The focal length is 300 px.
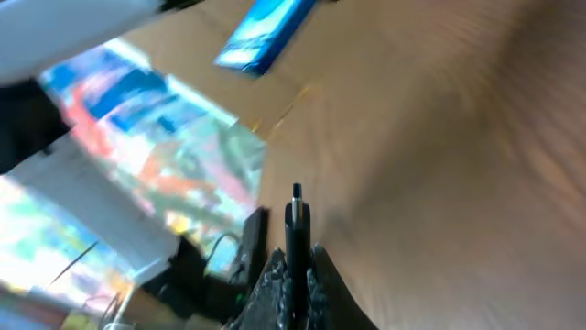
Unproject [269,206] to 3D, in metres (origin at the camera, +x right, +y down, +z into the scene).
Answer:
(-0.043, 0.090, 0.628)

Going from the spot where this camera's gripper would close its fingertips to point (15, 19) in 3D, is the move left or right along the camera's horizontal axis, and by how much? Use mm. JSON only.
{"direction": "left", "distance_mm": 213}

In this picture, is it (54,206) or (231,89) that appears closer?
(54,206)

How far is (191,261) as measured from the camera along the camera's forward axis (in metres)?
0.400

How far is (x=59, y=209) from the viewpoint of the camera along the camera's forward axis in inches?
11.80

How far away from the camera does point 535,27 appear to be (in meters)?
0.302

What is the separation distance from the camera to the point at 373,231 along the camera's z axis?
1.121 ft

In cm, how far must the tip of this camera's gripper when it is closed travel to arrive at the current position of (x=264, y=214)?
52.7

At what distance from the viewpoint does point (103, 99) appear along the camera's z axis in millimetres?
910

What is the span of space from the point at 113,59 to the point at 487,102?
35.92 inches

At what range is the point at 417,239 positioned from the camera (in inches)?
11.29

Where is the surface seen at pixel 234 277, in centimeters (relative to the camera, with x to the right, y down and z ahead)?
(-9.4, 19.2, 50.2)

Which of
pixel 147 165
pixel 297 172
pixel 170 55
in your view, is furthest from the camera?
pixel 147 165

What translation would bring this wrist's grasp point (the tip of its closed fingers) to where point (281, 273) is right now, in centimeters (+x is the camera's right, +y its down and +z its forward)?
(-0.2, -0.6, -1.6)

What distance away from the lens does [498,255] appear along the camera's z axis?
0.222 m

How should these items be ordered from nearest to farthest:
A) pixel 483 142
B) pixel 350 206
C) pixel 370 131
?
pixel 483 142 < pixel 350 206 < pixel 370 131

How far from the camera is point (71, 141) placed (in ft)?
1.035

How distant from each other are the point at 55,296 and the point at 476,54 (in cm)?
185.0

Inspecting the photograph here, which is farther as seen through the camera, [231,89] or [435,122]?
[231,89]

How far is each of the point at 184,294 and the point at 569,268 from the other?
38.7 cm

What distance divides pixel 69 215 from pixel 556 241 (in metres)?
0.422

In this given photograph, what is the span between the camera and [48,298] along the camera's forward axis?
1371mm

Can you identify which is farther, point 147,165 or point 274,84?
point 147,165

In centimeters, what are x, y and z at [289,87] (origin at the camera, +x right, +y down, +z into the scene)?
(-0.1, -21.6, 84.3)

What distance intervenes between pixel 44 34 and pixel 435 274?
38.0 centimetres

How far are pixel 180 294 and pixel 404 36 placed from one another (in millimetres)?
546

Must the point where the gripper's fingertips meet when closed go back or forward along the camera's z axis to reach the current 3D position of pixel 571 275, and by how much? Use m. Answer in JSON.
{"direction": "forward", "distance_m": 0.088}
